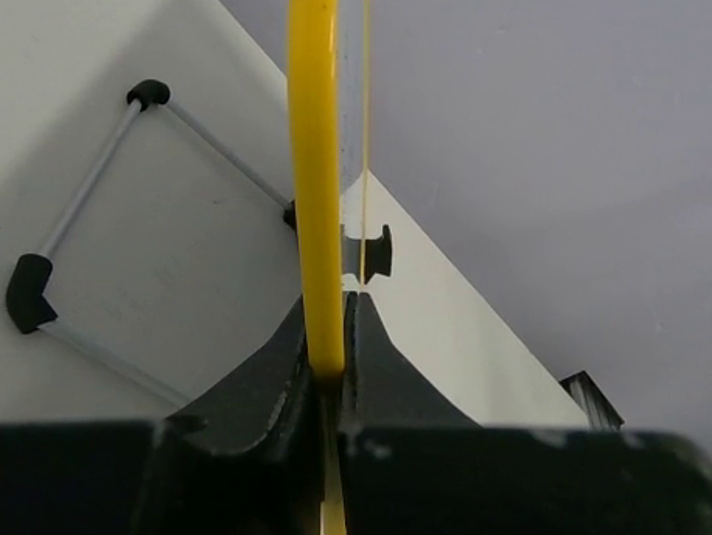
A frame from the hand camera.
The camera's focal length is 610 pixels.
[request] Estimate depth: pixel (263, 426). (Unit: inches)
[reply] Approximately 2.9 inches
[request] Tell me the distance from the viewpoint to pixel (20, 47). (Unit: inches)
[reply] Approximately 9.7 inches
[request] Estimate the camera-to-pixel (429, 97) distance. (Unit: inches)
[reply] Approximately 19.7 inches
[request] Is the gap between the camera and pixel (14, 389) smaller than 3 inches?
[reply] No
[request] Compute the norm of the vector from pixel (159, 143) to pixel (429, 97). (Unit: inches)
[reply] Approximately 10.8 inches
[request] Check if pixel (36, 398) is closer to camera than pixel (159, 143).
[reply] Yes
